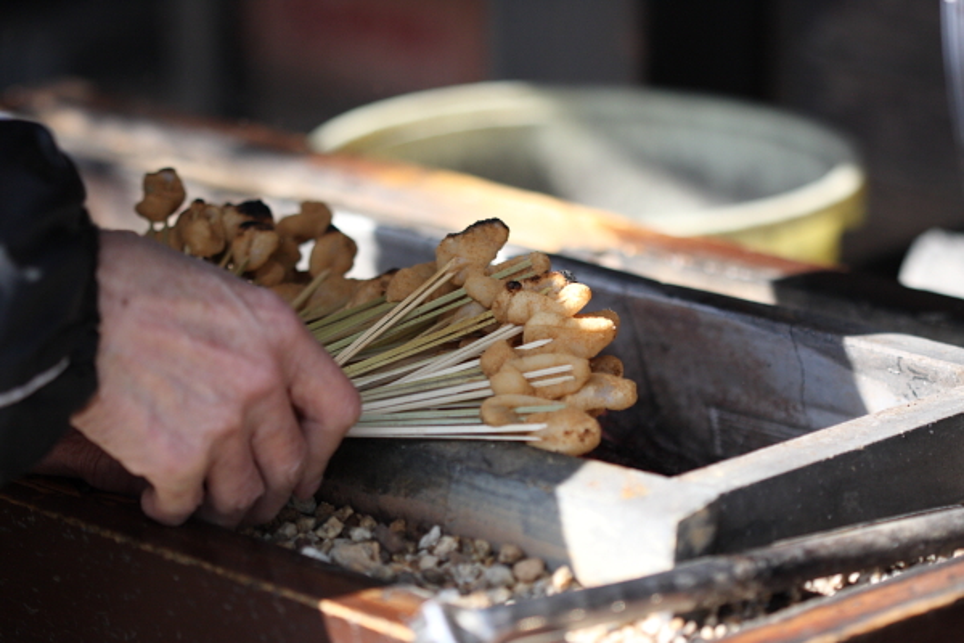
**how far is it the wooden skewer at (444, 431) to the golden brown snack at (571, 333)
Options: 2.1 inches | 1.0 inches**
2.1 inches

